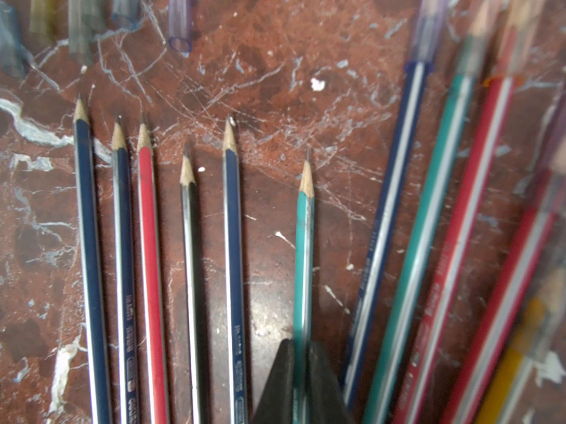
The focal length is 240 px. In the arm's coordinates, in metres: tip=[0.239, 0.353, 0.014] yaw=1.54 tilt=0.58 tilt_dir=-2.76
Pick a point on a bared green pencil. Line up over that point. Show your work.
Bared green pencil: pixel (305, 257)
Where the gripper would land: (301, 350)
Error right in the image ≈ 0.002 m
Error up in the image ≈ 0.034 m
Image right, in the arm's axes = (cos(yaw), sin(yaw)) = (cos(1.54), sin(1.54)) = (0.031, 1.000)
Image up, in the arm's axes = (-sin(yaw), cos(yaw)) = (-1.000, 0.031)
Move = error right × image right + error up × image up = 0.002 × (0.031, 1.000) + 0.034 × (-1.000, 0.031) = (-0.034, 0.003) m
Target = tip + move = (0.239, 0.353) + (-0.034, 0.003) = (0.205, 0.356) m
Length of the move = √((-0.034)² + 0.003²) = 0.034 m
Lined up to begin with (within 0.02 m)? 0.034 ≥ 0.02, so no
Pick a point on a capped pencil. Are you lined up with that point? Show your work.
Capped pencil: pixel (430, 220)
Where the gripper would land: (301, 350)
Error right in the image ≈ 0.048 m
Error up in the image ≈ 0.047 m
Image right, in the arm's axes = (cos(yaw), sin(yaw)) = (cos(1.54), sin(1.54)) = (0.031, 1.000)
Image up, in the arm's axes = (-sin(yaw), cos(yaw)) = (-1.000, 0.031)
Move = error right × image right + error up × image up = 0.048 × (0.031, 1.000) + 0.047 × (-1.000, 0.031) = (-0.046, 0.049) m
Target = tip + move = (0.239, 0.353) + (-0.046, 0.049) = (0.193, 0.402) m
Length of the move = √((-0.046)² + 0.049²) = 0.067 m
Lined up (within 0.02 m)? 0.067 ≥ 0.02, so no
